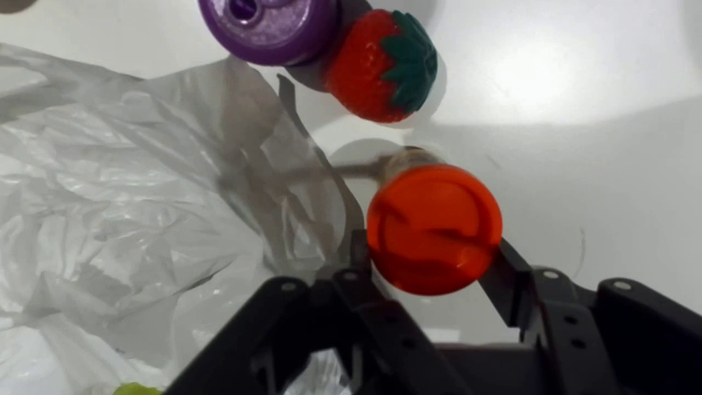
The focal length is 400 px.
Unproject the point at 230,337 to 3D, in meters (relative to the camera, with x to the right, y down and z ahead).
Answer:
(-0.029, 0.033, 0.096)

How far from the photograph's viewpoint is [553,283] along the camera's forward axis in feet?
0.40

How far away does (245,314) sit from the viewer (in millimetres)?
105

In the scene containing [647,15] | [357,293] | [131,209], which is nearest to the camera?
[357,293]

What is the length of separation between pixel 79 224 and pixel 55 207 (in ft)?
0.05

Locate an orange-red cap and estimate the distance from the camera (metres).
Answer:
(439, 209), 0.144 metres

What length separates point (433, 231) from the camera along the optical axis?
14.5cm

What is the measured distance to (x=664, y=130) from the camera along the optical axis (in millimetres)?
191

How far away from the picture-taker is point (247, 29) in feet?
0.43

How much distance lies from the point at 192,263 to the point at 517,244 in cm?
17.4

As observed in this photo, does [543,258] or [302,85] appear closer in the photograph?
[302,85]

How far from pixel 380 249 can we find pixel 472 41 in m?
0.11

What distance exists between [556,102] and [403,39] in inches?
3.68

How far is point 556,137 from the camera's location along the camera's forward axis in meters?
0.20

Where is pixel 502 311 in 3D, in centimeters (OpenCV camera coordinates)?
(5.3, 4.0, 14.3)

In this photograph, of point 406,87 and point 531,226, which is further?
point 531,226

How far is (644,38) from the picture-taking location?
179 mm

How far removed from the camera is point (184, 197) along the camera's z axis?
0.656ft
